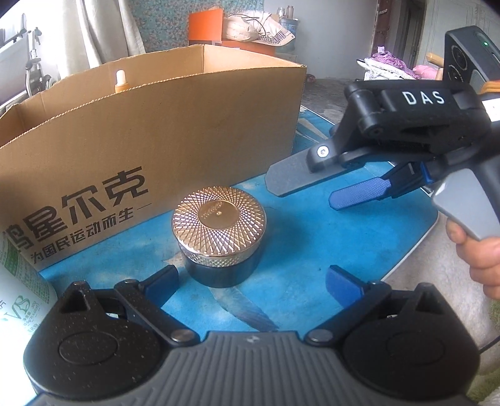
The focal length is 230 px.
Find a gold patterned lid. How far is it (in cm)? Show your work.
Location: (217, 223)
Edge pixels: (172, 226), (265, 226)
Size in the image = 265 - 172 = 93 px
Physical size: about 5.6 cm
Depth = focal length * physical size / size in the image = 230 * 5.6 / 93 = 13.8 cm
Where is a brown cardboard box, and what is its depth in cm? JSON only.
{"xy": [92, 161], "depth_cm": 12.5}
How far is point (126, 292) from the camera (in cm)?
8.2
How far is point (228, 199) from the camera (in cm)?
15.0
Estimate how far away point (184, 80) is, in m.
0.13
